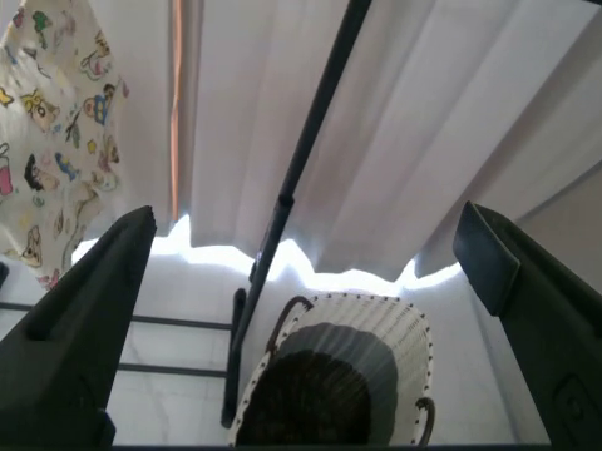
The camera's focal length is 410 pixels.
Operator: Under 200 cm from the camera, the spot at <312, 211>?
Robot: Yes
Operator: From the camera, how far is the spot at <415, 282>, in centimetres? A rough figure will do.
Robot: 147 cm
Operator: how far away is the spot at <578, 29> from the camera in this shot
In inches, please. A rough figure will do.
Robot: 33 in
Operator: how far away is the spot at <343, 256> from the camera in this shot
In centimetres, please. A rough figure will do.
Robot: 141 cm
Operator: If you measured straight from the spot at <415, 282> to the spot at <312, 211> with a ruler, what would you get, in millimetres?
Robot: 480 mm
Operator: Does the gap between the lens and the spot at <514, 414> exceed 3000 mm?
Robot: No
